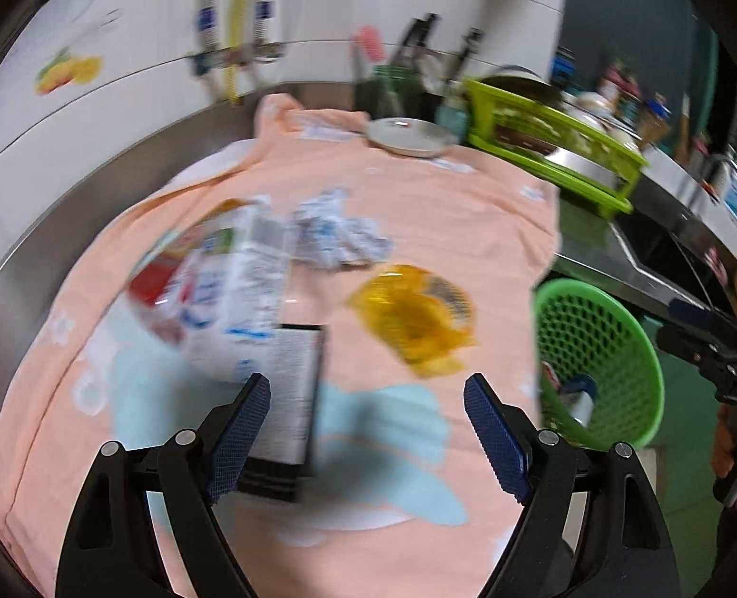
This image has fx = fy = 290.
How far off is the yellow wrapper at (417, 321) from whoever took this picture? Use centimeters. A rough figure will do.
22 cm.

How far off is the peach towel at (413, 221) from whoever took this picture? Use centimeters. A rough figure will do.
35 cm.

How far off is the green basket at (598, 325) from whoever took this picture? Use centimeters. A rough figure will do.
38 cm.

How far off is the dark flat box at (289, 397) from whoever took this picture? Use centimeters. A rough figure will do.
18 cm.

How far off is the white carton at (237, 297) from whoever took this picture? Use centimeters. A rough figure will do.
16 cm.

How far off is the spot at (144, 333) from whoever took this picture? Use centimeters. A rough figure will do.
22 cm.

